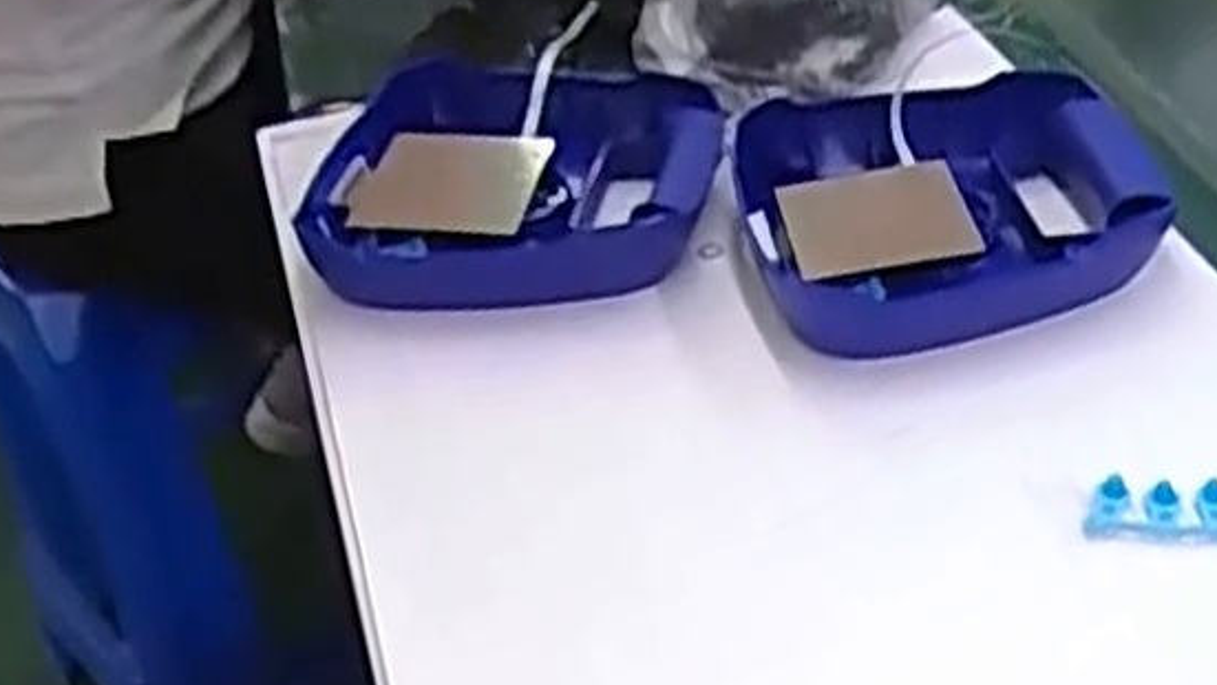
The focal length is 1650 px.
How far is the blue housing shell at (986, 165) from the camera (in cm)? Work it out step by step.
Endpoints: (749, 239), (1171, 187)
Physical span ≈ 19.5 cm
Apparent span = √((1171 - 749)² + (239 - 187)²) = 425 px
Distance from the camera = focal length · physical span / apparent span = 1650 · 19.5 / 425 = 75.7 cm
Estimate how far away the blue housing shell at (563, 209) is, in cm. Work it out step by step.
Endpoints: (313, 175), (703, 206)
Physical span ≈ 19.0 cm
Apparent span = √((703 - 313)² + (206 - 175)²) = 391 px
Distance from the camera = focal length · physical span / apparent span = 1650 · 19.0 / 391 = 80.2 cm
